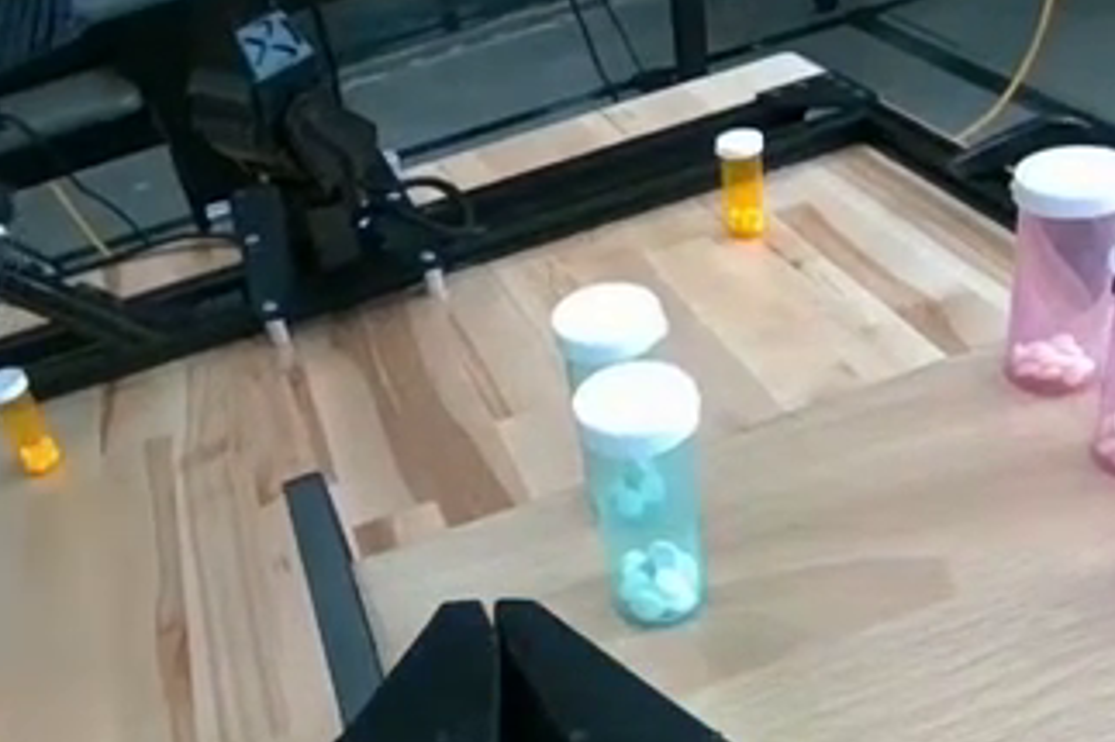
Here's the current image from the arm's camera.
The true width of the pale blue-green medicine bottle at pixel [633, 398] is 23 mm.
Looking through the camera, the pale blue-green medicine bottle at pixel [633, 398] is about 243 mm away.
